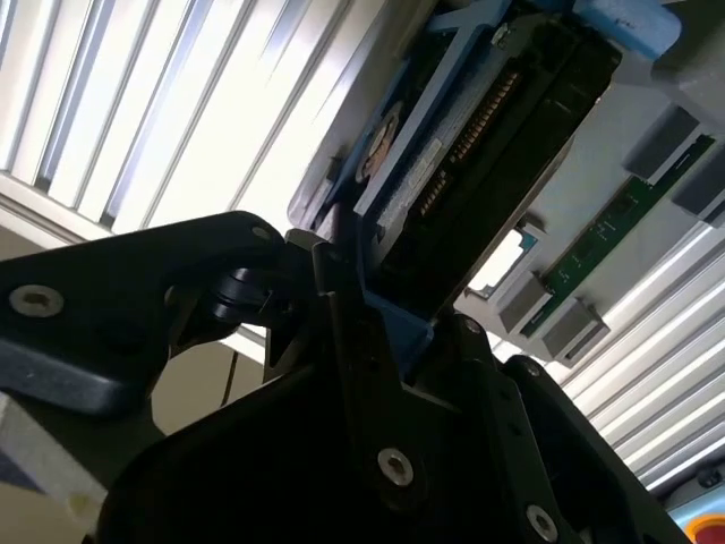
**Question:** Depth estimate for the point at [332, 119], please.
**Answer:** Roughly 24.1 centimetres.

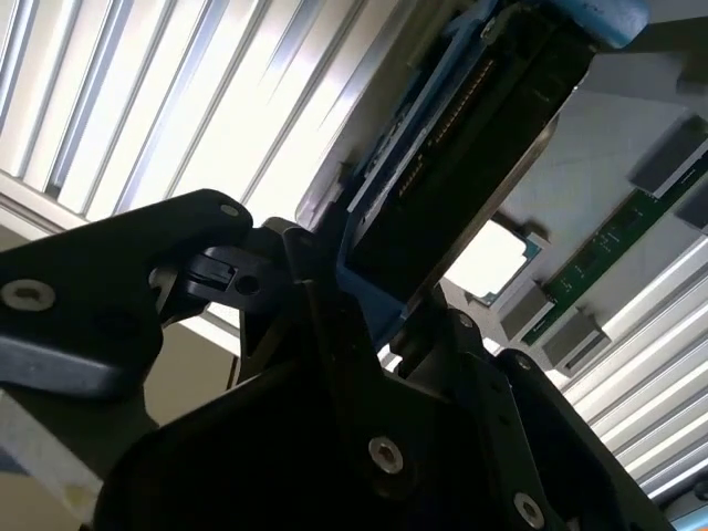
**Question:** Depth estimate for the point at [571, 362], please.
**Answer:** Roughly 26.8 centimetres.

